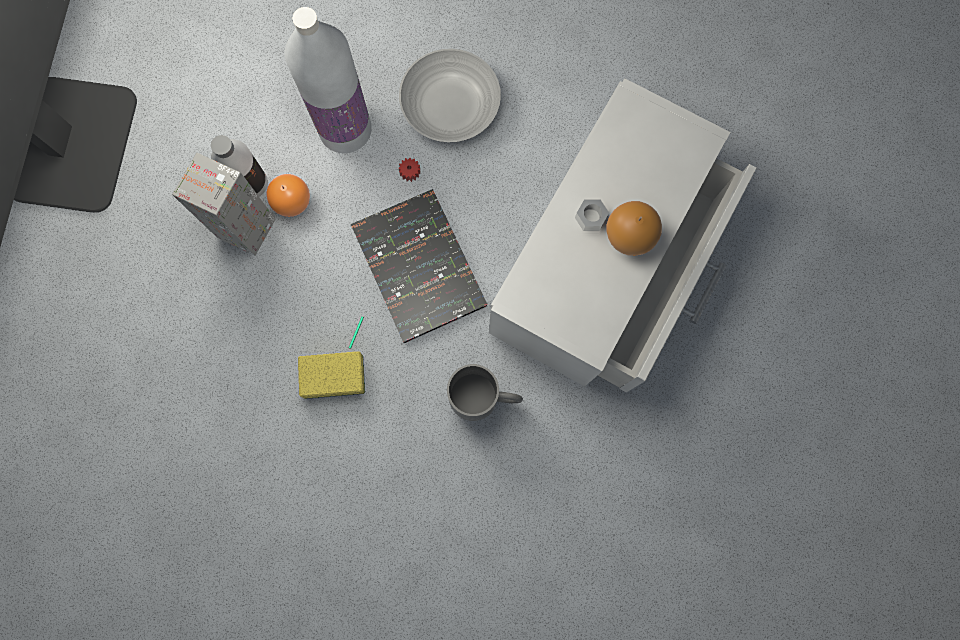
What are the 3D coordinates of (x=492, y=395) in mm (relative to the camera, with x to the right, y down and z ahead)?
(19, 115, 1185)

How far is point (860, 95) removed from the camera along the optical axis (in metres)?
1.297

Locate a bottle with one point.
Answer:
(328, 82)

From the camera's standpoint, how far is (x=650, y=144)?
109.7cm

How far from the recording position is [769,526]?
1.152 metres

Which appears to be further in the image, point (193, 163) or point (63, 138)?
point (63, 138)

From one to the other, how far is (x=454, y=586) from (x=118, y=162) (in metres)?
0.853

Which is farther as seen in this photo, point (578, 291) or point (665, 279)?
point (665, 279)

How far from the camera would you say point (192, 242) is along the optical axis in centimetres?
123.6

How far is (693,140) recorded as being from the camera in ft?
3.606

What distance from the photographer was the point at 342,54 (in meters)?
1.038

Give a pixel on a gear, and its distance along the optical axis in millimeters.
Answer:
(409, 169), 1263 millimeters

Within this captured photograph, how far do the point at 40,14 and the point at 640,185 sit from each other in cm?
90.3

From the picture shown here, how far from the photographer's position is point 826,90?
1.298 metres

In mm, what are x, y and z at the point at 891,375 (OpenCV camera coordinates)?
(637, 86, 1200)

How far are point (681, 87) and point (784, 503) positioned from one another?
2.257 feet

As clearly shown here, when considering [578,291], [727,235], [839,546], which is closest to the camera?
[578,291]

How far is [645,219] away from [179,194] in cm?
62.4

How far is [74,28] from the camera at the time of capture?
131.2cm
